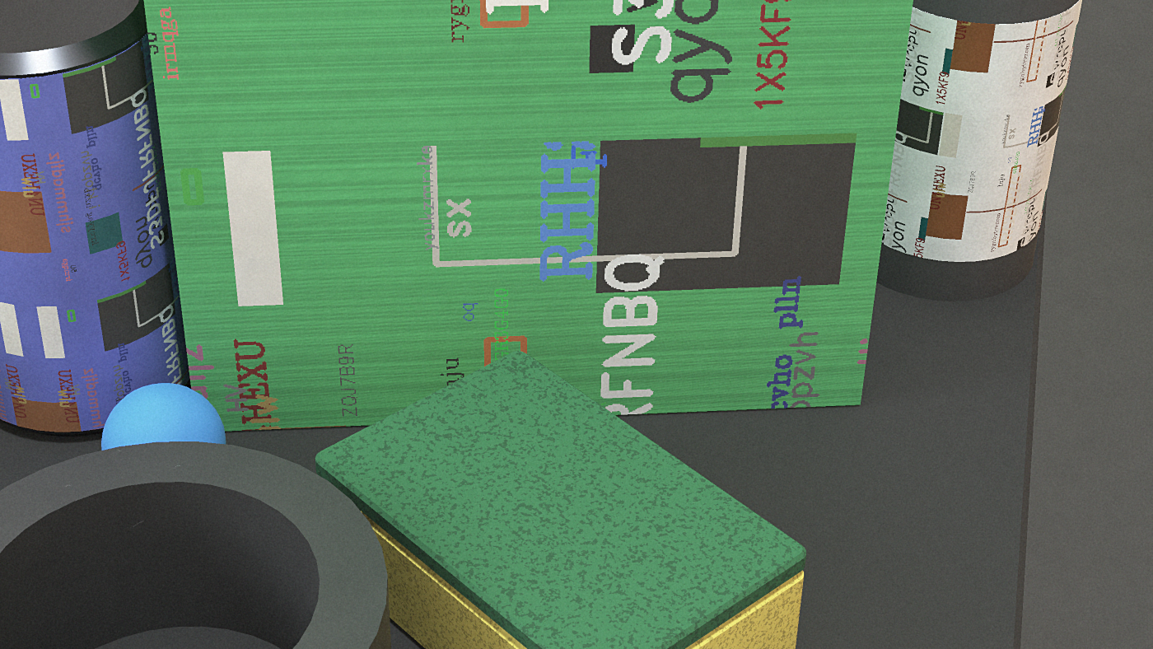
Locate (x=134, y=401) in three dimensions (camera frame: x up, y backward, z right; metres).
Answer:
(-0.020, -0.524, -0.117)

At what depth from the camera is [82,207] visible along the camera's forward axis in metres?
0.515

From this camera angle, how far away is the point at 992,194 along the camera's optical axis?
600mm

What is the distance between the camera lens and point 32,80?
0.490 metres

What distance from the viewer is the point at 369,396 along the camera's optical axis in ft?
1.837

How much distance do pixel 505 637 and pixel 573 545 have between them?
29 mm

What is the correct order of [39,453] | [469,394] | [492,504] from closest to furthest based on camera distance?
[492,504] → [469,394] → [39,453]

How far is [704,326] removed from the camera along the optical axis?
55.6cm

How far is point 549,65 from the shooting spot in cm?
50.3

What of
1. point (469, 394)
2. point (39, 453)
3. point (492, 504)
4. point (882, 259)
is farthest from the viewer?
point (882, 259)

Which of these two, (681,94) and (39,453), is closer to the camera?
(681,94)

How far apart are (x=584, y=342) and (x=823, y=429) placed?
74mm

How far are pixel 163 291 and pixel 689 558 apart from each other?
0.568 ft

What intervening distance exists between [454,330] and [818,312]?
0.335 ft

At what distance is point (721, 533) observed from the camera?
18.86 inches

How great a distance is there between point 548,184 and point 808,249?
0.075 meters

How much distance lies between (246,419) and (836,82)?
0.623 feet

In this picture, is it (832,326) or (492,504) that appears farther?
(832,326)

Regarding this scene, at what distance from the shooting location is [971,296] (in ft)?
2.040

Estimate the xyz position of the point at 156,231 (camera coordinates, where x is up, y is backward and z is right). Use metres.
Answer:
(0.025, -0.537, -0.114)

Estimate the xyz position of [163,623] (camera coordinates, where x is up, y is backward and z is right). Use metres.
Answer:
(-0.075, -0.500, -0.104)

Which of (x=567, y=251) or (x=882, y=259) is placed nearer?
(x=567, y=251)

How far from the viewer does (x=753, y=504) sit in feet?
1.781
